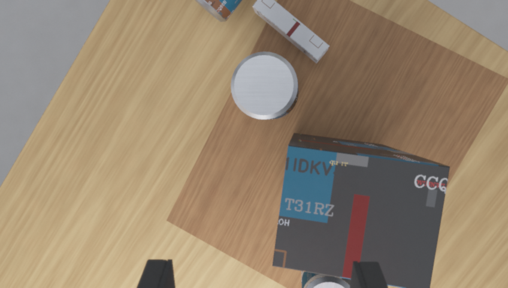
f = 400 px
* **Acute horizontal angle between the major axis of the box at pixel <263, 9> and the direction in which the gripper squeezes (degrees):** 40
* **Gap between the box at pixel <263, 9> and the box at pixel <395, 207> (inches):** 3.5
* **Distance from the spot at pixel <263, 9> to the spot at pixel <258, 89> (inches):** 5.4
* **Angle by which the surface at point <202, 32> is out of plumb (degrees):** 90
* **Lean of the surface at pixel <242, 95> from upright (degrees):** 90
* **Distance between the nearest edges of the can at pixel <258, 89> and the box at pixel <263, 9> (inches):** 1.2
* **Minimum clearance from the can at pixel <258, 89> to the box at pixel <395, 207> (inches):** 1.0
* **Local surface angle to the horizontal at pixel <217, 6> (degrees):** 35
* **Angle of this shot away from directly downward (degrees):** 8
